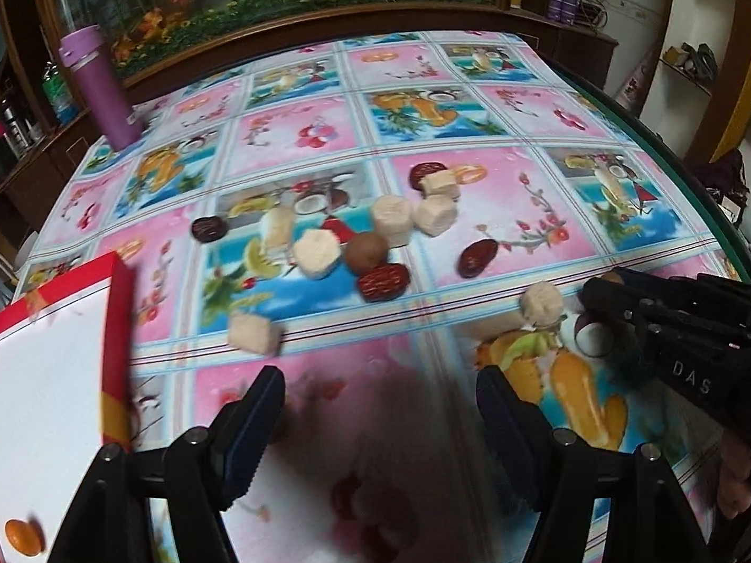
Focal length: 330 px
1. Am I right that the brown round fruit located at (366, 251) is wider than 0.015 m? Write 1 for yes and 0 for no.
1
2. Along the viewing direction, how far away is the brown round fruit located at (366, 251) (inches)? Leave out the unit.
6.9
